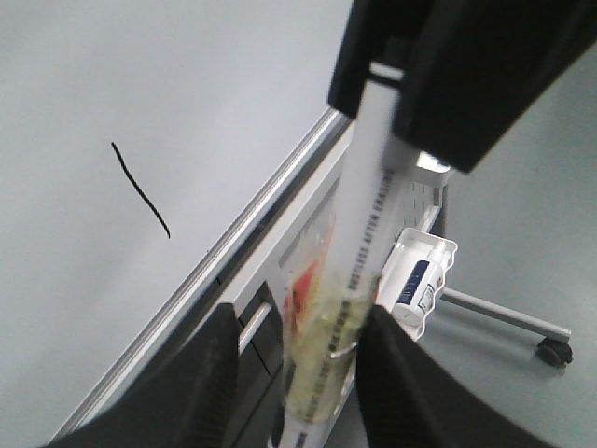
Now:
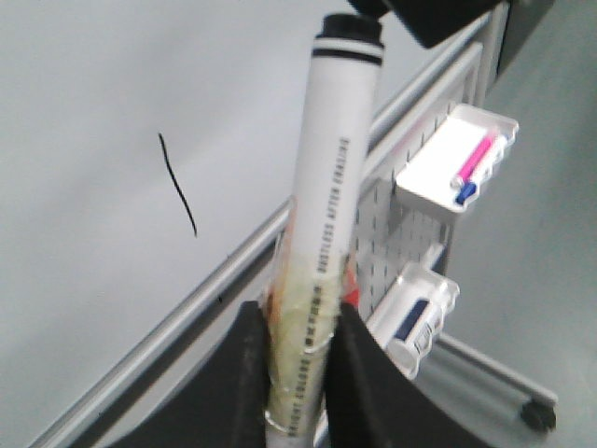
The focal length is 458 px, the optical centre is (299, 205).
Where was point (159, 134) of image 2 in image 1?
[113, 144]
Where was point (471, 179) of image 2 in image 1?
hidden
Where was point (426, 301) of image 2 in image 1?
[426, 262]
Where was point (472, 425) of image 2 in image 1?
[490, 372]
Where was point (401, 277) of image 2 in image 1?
[399, 243]
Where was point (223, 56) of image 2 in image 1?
[164, 54]
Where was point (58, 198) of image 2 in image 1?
[15, 226]
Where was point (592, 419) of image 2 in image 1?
out of view
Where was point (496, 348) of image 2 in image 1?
[505, 294]
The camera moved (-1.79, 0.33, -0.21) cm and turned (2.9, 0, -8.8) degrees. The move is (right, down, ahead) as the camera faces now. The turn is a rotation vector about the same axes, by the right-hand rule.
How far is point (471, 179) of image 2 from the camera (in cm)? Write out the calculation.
Same point in image 1: hidden, so can't triangulate
Depth by eye ≈ 56.5 cm
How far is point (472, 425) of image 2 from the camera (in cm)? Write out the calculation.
Same point in image 1: (490, 372)
Lens distortion: small
Corrected for the turn = (490, 372) rotated by (-2.9, 0, 8.8) degrees = (464, 427)
Shift in x = 464 − 472 = -8 px, too small to triangulate
Depth by eye ≈ 100.8 cm
